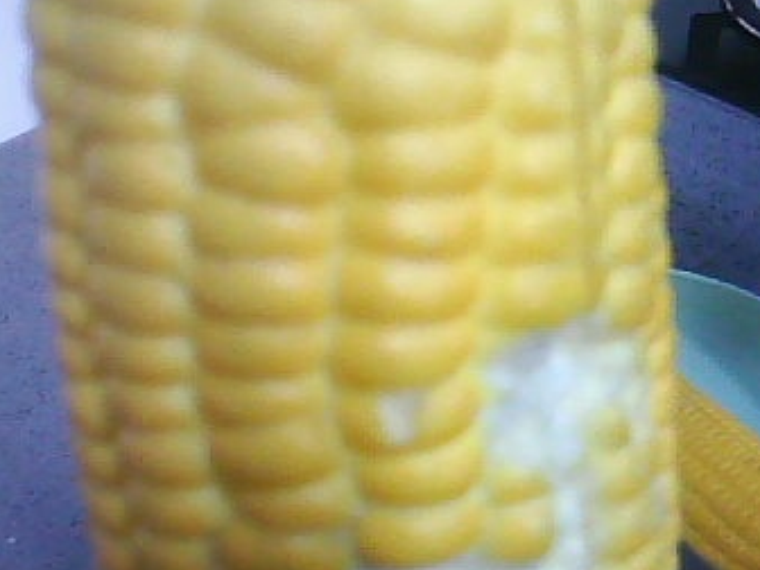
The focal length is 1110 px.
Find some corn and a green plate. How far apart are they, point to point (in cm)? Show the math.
Corn: pixel (349, 91), depth: about 6.7 cm
Green plate: pixel (745, 349), depth: about 47.5 cm
Gap across the image: about 14.8 cm
Depth gap = 47.5 - 6.7 = 40.8 cm
Straight-line distance = sqrt(gap across the image^2 + depth gap^2) = sqrt(14.8^2 + 40.8^2) = 43.4 cm
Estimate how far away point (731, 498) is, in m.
0.380
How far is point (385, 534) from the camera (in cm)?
7.5
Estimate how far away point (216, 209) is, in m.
0.072
